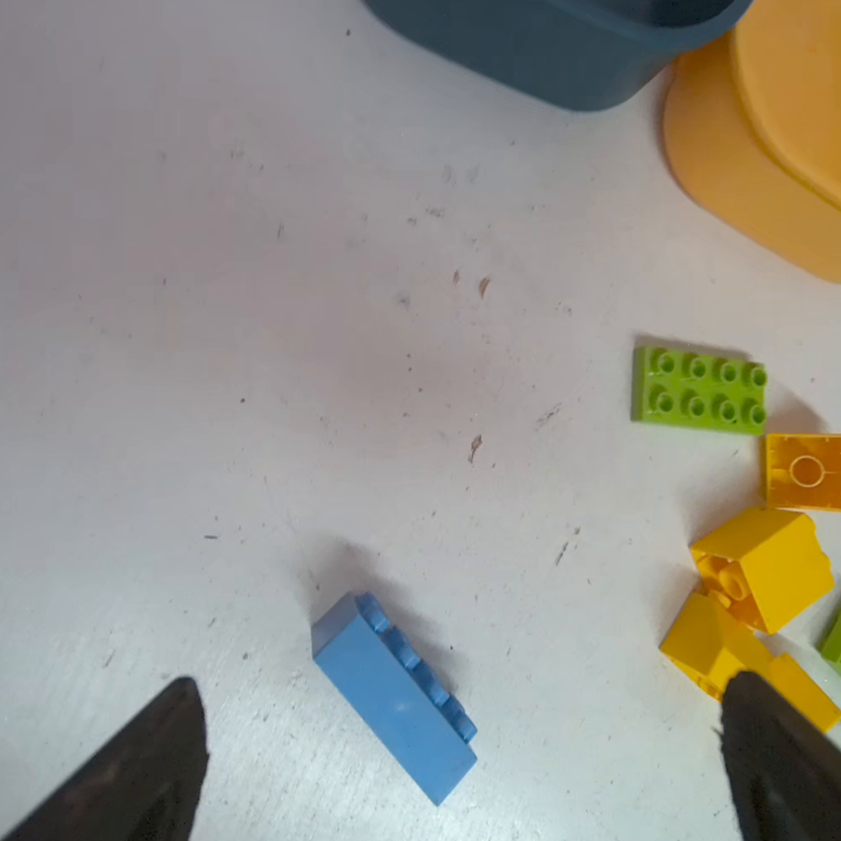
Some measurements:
What lateral direction should the gripper take to approach the yellow brick near column 763, row 563?
right

jaws left of the blue brick near column 369, row 662?
Nope.

